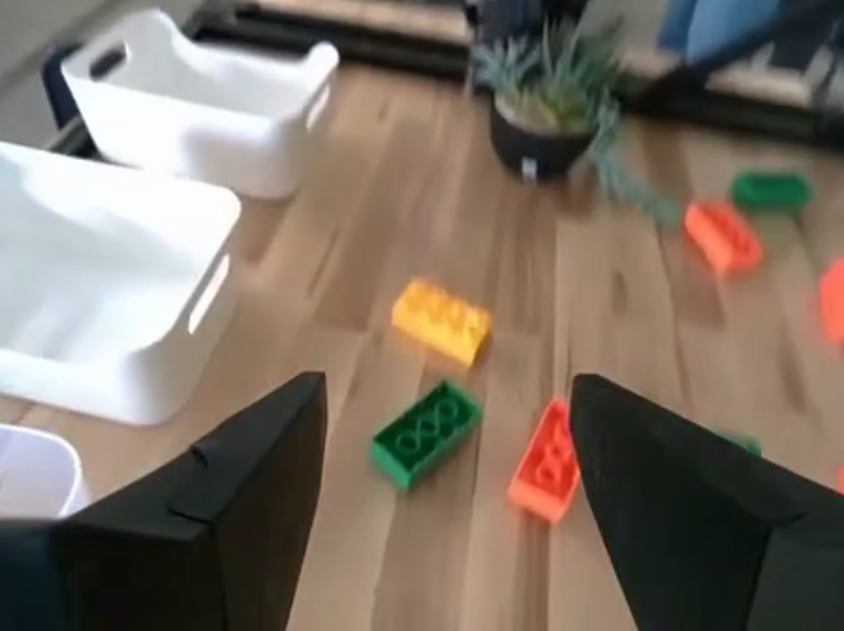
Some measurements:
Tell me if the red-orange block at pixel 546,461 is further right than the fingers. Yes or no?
yes
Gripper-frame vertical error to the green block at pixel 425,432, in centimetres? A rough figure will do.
down: 14 cm
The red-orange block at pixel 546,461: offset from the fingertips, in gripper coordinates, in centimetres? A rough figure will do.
right: 7 cm, down: 15 cm, forward: 20 cm
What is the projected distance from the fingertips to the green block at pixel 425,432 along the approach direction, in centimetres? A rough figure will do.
21 cm
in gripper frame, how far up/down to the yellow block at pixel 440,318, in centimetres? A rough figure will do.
down: 10 cm
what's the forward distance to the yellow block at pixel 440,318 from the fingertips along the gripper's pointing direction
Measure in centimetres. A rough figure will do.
29 cm
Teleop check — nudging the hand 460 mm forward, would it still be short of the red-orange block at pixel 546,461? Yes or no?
no
